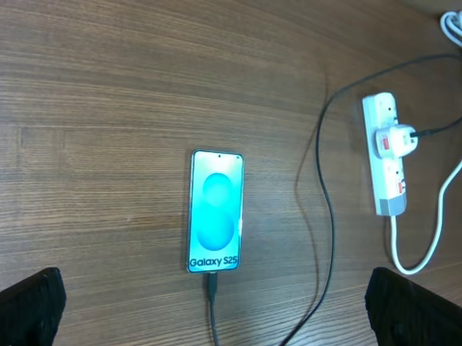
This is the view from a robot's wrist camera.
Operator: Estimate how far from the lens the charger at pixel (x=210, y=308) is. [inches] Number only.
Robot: 15.2
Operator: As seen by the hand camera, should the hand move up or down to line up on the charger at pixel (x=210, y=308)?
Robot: down
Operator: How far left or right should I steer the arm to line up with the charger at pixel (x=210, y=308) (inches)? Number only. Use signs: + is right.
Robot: -0.4
